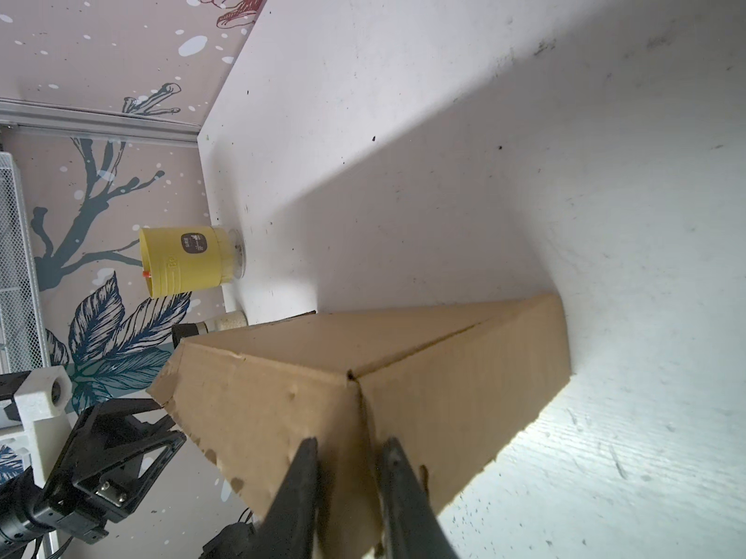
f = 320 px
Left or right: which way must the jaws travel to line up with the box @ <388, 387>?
Right.

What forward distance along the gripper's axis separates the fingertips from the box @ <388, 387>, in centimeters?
1.2 centimeters.

